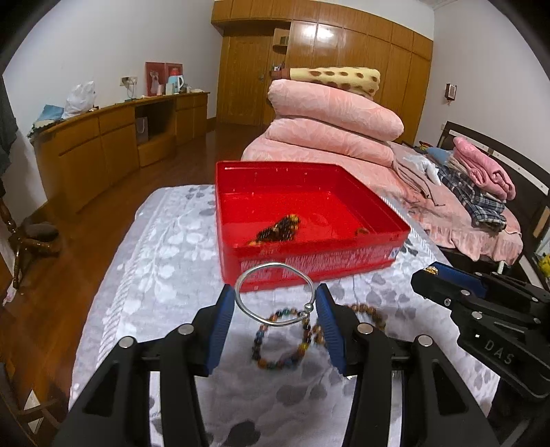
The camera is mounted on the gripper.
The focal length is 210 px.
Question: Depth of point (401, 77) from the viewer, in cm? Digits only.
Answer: 213.8

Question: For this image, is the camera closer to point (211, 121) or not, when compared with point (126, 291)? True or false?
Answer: false

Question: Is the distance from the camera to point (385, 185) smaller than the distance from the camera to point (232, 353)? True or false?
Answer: false

